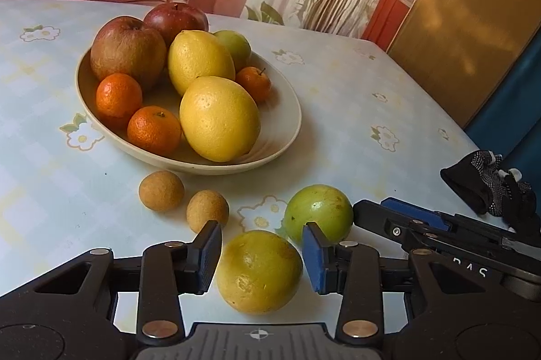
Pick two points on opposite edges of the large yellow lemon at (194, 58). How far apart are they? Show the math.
Actual size ≈ 5.0 cm
Edge pixels: (167, 67), (227, 49)
Size in pixels = √((227 − 167)² + (67 − 49)²) = 63 px
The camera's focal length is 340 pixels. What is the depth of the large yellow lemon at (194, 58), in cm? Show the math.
Depth = focal length × actual size ÷ size in pixels = 340 × 5.0 ÷ 63 = 27.0 cm
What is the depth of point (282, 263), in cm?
16.1
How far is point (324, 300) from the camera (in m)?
0.203
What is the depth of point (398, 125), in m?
0.411
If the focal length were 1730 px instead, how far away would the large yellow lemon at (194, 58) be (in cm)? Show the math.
Depth = focal length × actual size ÷ size in pixels = 1730 × 5.0 ÷ 63 = 137.3 cm
